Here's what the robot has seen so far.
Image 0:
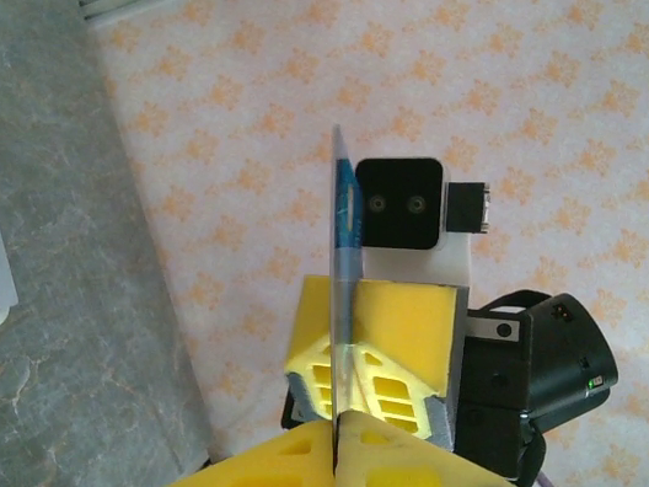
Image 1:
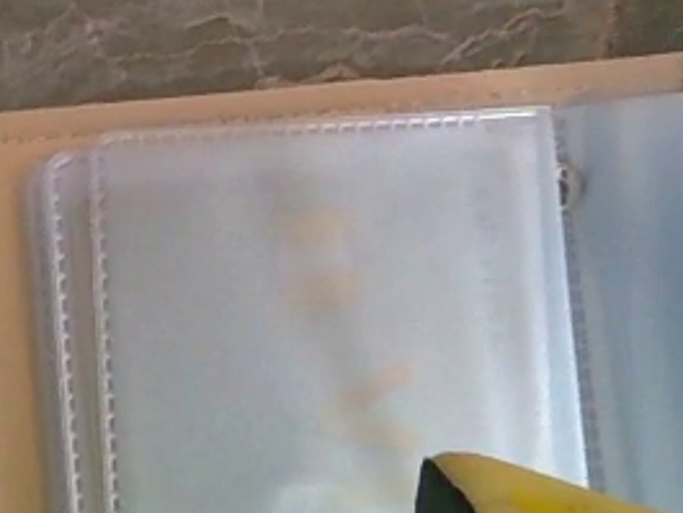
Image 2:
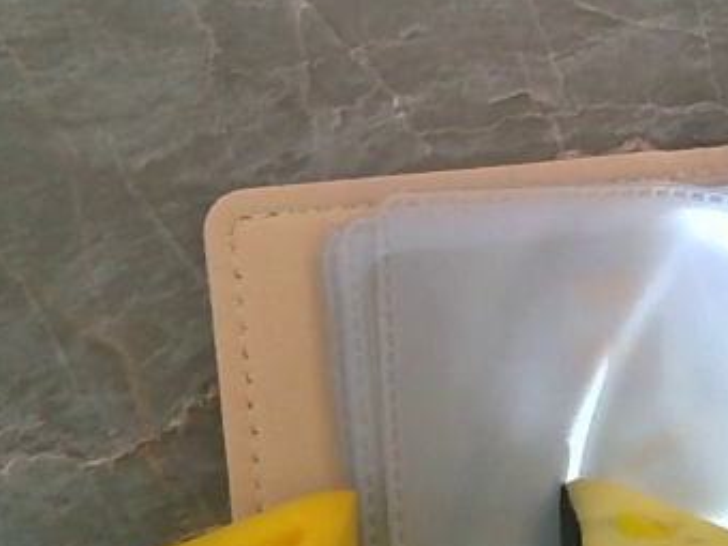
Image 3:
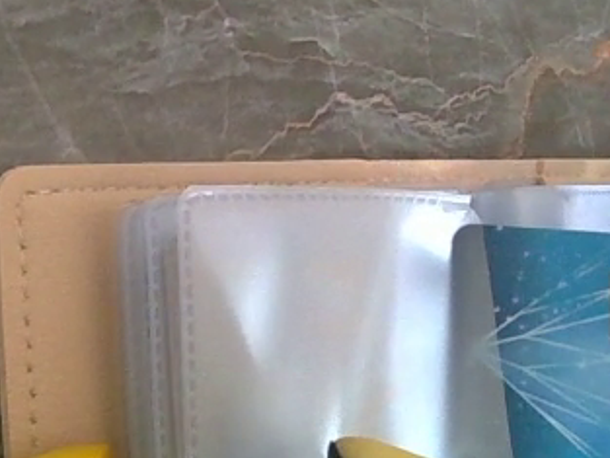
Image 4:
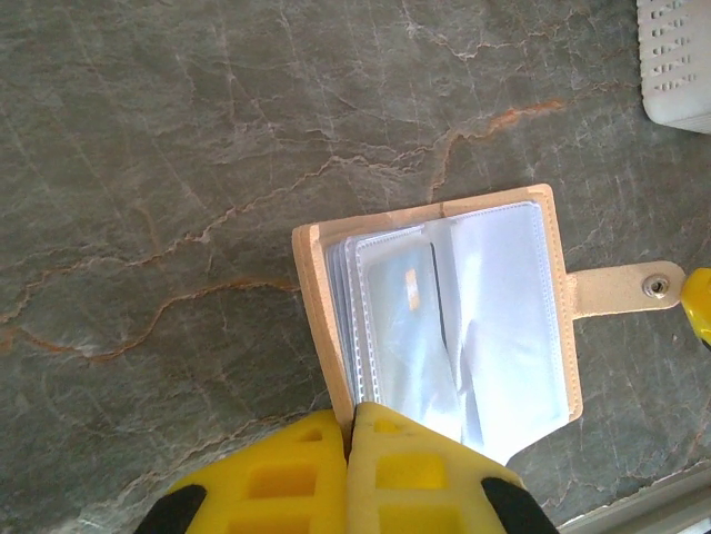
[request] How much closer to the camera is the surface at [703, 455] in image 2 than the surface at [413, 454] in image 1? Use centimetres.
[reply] 2.9 cm
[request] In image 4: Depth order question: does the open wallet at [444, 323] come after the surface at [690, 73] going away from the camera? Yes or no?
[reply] no
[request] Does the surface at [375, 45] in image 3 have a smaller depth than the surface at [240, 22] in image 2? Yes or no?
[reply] no
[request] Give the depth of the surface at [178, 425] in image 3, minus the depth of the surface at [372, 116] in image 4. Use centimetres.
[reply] -5.8 cm
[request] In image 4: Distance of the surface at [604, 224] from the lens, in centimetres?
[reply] 21.6 cm
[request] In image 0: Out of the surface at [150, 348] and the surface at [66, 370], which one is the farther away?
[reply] the surface at [150, 348]
